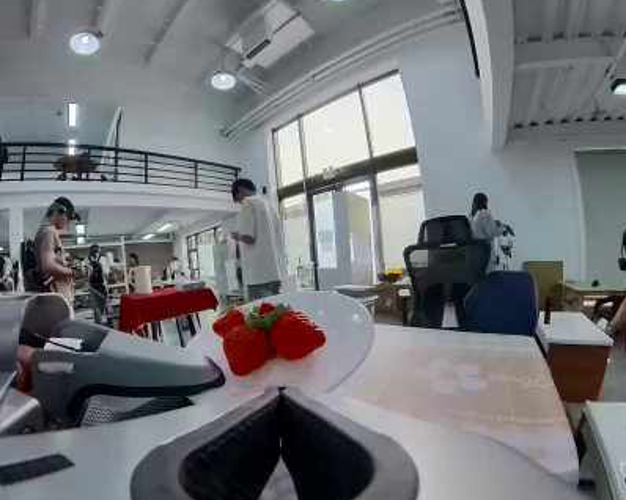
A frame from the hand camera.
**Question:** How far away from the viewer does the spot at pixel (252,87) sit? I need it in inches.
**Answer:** 205.7 in

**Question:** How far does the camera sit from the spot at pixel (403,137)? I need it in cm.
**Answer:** 431.1 cm

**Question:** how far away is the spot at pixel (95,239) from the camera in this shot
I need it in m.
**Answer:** 4.794 m

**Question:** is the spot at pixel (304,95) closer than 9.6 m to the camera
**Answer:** yes

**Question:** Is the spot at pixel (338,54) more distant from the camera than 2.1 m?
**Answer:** yes

